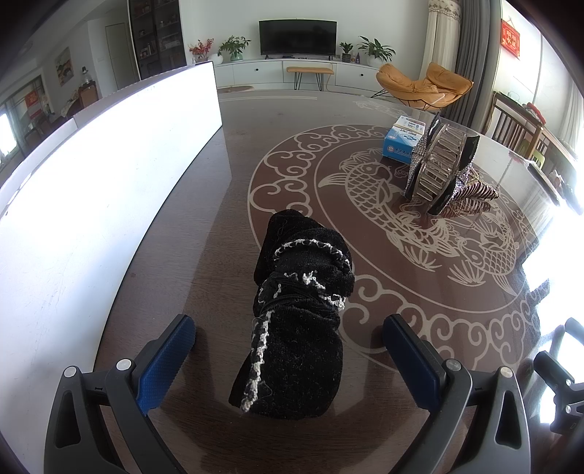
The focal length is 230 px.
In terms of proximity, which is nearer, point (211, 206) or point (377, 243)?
point (377, 243)

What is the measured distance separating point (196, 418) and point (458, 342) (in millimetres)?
155

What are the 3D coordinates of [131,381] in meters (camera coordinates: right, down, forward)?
(-0.053, 0.045, 0.054)

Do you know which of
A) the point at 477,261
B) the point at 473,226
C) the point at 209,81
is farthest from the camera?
the point at 209,81

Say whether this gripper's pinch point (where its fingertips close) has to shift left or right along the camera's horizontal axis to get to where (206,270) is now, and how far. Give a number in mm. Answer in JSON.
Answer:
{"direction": "left", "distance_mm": 50}

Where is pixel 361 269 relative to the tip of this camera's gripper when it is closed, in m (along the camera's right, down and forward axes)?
(0.047, -0.025, 0.003)

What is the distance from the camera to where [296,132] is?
9.83 inches

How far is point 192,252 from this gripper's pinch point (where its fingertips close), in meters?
0.074

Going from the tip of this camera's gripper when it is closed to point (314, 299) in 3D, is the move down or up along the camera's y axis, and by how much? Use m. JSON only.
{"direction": "up", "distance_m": 0.018}

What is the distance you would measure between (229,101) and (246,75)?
247.7cm

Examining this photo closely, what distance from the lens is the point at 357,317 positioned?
0.380 ft

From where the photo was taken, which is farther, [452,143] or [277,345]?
[452,143]

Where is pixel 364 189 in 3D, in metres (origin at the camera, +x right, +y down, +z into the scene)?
(0.067, -0.055, 0.180)

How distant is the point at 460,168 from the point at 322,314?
0.559 feet

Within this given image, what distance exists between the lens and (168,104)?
14.3cm

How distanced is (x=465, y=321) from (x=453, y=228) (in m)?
0.085

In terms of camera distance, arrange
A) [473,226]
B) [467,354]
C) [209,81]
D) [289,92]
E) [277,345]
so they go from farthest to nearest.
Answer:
[289,92] → [209,81] → [473,226] → [467,354] → [277,345]

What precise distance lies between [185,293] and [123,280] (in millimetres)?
56

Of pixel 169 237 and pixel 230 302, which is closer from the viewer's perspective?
pixel 230 302

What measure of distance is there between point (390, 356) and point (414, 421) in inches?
1.64

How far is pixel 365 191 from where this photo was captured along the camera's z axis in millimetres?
178

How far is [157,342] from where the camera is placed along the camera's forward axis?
0.077 metres

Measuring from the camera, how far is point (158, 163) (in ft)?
0.508

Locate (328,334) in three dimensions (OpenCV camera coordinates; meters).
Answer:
(0.015, 0.028, 0.074)

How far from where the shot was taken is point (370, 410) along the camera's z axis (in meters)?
0.085

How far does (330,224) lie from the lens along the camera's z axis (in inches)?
6.13

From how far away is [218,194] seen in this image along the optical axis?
178 mm
